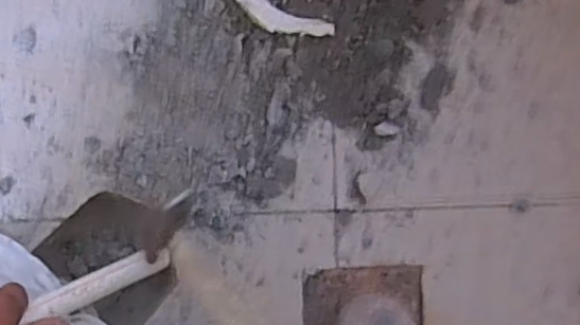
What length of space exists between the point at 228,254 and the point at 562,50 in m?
0.345

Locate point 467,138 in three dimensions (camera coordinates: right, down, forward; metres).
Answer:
(0.149, -0.021, 0.607)

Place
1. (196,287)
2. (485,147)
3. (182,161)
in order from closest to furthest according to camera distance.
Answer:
1. (196,287)
2. (182,161)
3. (485,147)

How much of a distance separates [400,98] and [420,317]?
7.32 inches

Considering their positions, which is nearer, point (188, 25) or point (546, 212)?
point (188, 25)

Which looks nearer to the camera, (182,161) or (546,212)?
(182,161)

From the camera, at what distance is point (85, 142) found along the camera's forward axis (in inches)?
21.00

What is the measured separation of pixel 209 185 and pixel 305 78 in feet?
0.395

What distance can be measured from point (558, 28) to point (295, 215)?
0.944 ft

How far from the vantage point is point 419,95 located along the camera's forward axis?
59.8cm

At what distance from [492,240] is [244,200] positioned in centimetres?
21.7

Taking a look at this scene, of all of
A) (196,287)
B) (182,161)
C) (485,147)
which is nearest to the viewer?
(196,287)

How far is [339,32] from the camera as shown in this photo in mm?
570

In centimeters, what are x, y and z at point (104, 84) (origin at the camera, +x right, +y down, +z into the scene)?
(-15.3, -6.5, 53.9)

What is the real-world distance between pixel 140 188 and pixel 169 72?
0.099 m

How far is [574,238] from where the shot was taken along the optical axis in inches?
24.34

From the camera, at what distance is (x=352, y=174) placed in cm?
58.3

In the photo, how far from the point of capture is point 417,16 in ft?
1.964

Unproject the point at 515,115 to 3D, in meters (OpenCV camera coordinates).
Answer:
(0.192, -0.041, 0.618)

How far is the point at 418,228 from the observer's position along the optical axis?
595 millimetres

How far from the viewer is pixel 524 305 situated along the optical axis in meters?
0.608

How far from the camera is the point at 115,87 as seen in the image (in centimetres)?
54.0
